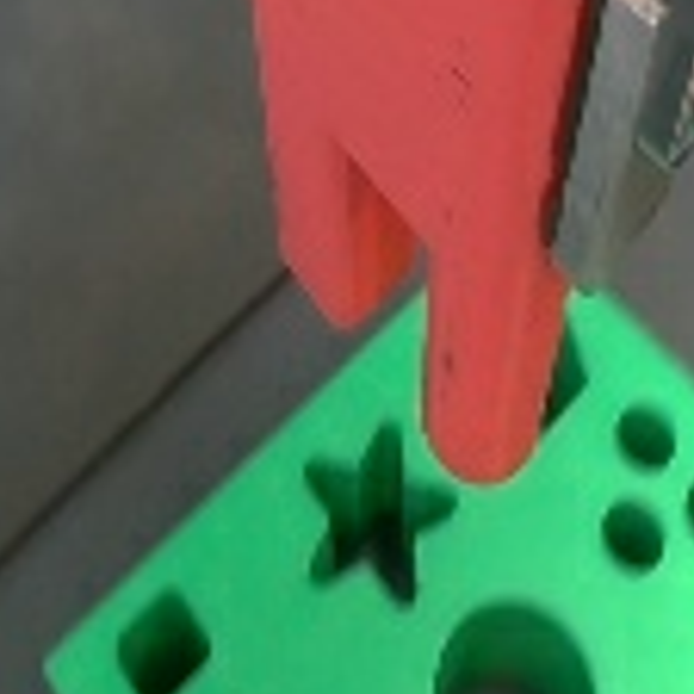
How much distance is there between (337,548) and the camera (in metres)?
0.40

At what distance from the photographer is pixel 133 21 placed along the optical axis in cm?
41.5

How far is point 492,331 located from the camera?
0.15 meters

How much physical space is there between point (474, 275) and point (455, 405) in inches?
1.24

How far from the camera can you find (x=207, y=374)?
0.44 metres

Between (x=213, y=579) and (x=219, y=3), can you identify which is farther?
(x=219, y=3)

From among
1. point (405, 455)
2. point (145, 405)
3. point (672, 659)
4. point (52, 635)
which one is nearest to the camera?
point (672, 659)

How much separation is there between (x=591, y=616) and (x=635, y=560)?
0.04 m

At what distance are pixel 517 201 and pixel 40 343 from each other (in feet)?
1.01

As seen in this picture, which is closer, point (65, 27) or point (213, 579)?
point (213, 579)

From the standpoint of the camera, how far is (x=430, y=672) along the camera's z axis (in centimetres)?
32.5

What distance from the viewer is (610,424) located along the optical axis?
0.36 m

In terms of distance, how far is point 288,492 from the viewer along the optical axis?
356 mm

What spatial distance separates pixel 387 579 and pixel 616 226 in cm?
27.8

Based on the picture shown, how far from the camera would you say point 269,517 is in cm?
35.2

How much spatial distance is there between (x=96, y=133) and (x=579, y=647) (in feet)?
0.81

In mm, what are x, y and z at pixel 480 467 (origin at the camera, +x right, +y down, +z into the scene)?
(25, 17, 182)

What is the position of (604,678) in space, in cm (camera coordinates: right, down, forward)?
(8.4, 8.1, 32.1)

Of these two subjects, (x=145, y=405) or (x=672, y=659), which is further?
(x=145, y=405)

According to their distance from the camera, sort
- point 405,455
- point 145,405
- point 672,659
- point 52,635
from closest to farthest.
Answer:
point 672,659
point 405,455
point 52,635
point 145,405

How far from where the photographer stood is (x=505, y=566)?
0.34 meters

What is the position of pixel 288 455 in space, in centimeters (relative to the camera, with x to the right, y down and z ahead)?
(-2.2, 3.0, 36.3)
